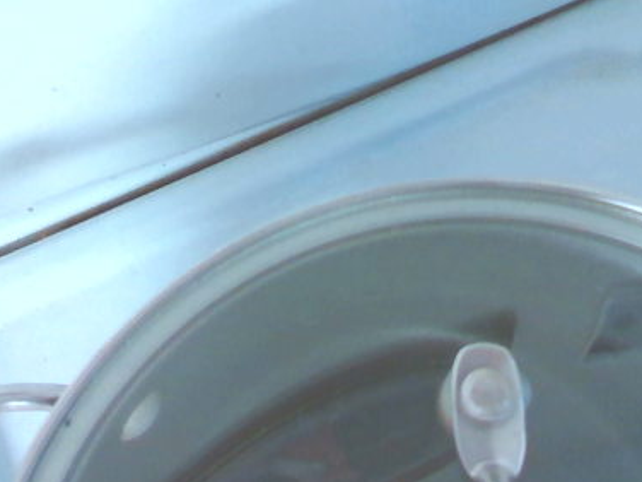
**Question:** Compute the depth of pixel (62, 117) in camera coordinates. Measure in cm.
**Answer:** 25.6cm

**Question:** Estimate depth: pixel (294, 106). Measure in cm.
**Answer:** 29.7cm

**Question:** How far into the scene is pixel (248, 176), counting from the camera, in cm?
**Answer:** 30.8cm

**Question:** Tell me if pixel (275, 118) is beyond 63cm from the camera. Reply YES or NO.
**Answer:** NO

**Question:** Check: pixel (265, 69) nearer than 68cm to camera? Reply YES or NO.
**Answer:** YES

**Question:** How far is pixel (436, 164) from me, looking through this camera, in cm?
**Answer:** 31.1cm

